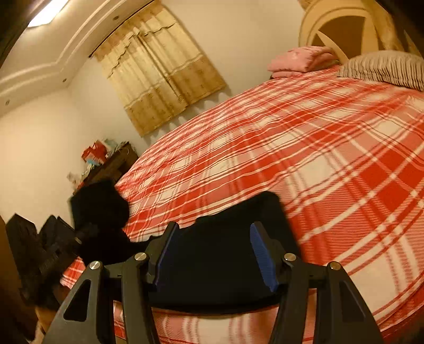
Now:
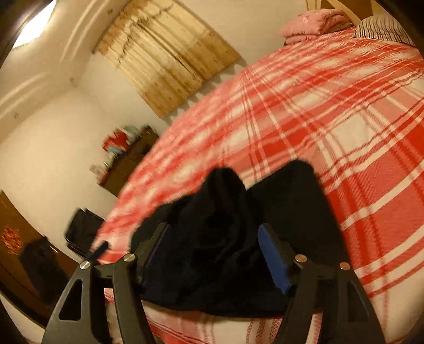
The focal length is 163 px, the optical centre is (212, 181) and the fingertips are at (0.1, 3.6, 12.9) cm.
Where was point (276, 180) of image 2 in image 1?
[249, 207]
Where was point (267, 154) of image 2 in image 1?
[243, 186]
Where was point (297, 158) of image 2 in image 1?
[268, 189]
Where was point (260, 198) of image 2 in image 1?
[237, 219]
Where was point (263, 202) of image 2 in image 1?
[239, 221]
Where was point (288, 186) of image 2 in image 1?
[259, 212]
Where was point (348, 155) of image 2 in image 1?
[309, 189]
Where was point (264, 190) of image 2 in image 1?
[239, 214]
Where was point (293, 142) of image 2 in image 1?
[266, 177]
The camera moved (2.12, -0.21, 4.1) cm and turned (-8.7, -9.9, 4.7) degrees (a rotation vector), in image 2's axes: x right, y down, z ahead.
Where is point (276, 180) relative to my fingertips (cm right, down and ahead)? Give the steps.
In image 1: (249, 207)
Lens distortion: small
Corrected for the turn = (249, 207) rotated by (8.7, 9.9, -4.7) degrees = (281, 178)
Shift in x = 281 - 276 = 5 px, too small to triangulate
Depth ~ 16.3 cm
Right of the camera ~ 6.8 cm
Down from the camera ~ -0.2 cm
Offset = (right, down, depth) - fingertips = (6.8, -0.2, 16.3) - (0.1, 3.6, 12.9) = (6.7, -3.8, 3.4) cm
Between the fingers? no
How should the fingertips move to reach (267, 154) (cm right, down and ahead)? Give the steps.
In image 1: (243, 186)
Lens distortion: small
Corrected for the turn = (243, 186) rotated by (8.7, 9.9, -4.7) degrees = (273, 157)
Shift in x = 273 - 267 = 6 px, too small to triangulate
Depth ~ 22.0 cm
Right of the camera ~ 7.8 cm
Down from the camera ~ -3.9 cm
Offset = (right, down, depth) - fingertips = (7.8, -3.9, 22.0) - (0.1, 3.6, 12.9) = (7.7, -7.5, 9.1) cm
Between the fingers? no
